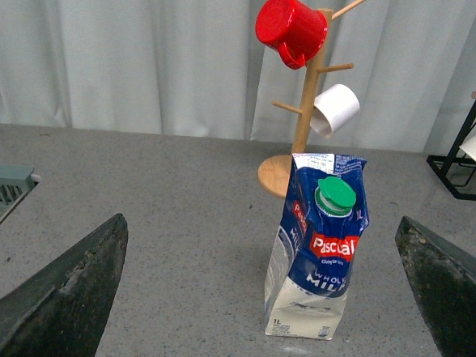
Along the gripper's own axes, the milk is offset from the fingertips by 5.9 cm to the right, 11.4 cm down and 10.8 cm forward.
